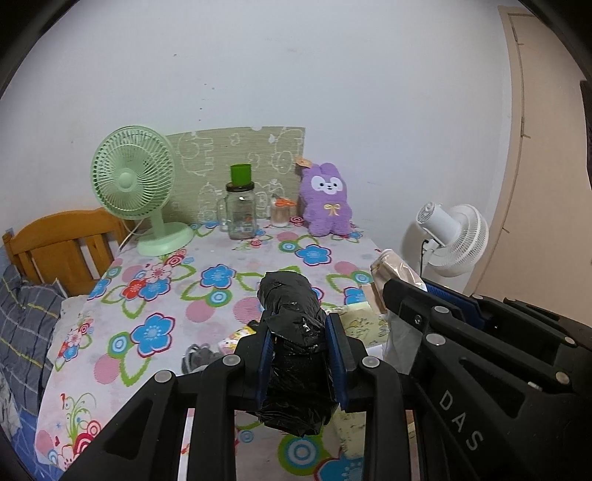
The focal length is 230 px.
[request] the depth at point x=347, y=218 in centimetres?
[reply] 61.3 centimeters.
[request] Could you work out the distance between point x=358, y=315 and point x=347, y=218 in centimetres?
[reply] 40.9 centimeters.
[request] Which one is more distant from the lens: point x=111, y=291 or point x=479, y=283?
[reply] Point x=479, y=283.
